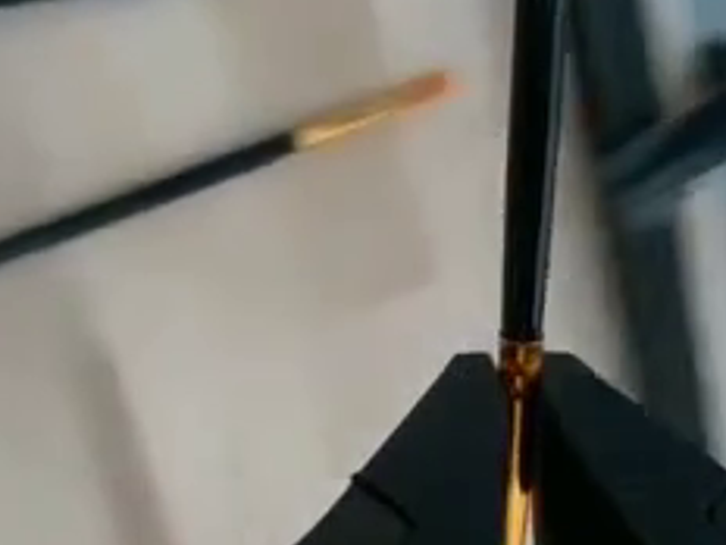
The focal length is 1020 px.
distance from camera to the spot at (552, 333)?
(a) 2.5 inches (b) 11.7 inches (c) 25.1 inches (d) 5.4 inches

b

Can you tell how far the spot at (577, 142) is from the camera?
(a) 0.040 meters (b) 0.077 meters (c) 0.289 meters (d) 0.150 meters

c

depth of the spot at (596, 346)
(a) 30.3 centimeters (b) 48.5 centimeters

a

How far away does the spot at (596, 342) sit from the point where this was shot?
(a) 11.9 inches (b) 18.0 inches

a

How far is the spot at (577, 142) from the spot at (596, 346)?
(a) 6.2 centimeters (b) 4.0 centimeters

a

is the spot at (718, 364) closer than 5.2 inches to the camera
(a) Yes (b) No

b

